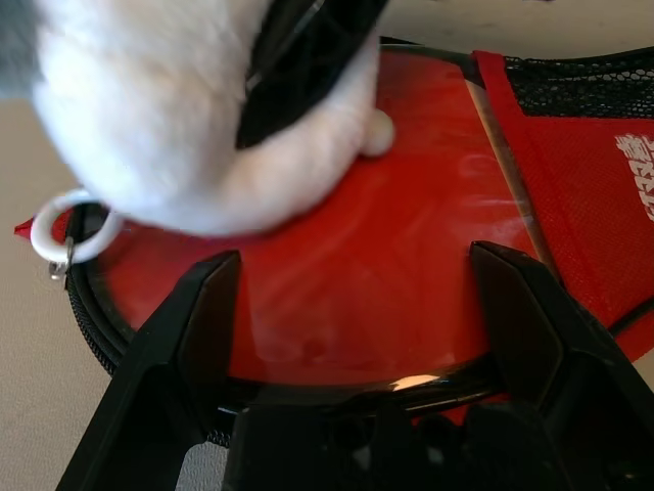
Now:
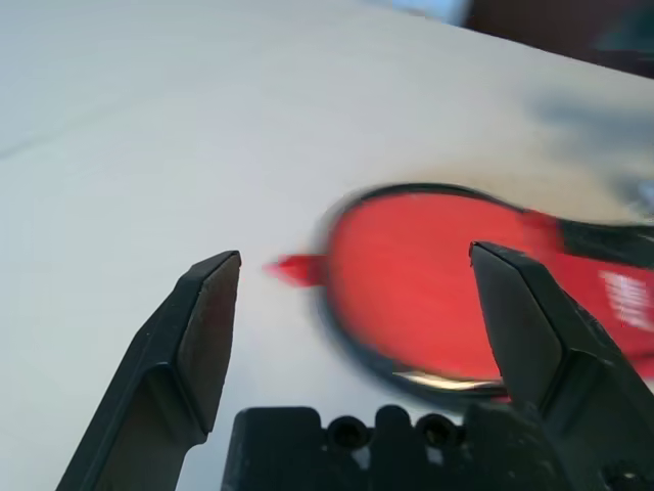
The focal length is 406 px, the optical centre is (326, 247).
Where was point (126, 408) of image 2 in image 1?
on the gripper
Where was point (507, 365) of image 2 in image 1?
on the gripper
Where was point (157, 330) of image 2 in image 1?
on the gripper
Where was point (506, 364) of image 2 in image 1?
on the gripper
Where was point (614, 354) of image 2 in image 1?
on the gripper
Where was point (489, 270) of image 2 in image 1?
on the gripper
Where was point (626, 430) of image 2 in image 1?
on the gripper
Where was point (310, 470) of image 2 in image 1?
on the gripper
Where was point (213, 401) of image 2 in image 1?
on the gripper
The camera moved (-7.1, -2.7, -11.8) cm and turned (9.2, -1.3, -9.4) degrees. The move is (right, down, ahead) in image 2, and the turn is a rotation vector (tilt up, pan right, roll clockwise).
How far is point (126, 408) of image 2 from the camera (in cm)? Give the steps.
Match in image 1: it moves with the camera, so can't triangulate
Estimated depth ≈ 6.7 cm
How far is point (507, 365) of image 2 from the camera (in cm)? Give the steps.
Match in image 1: it moves with the camera, so can't triangulate
Estimated depth ≈ 9.5 cm
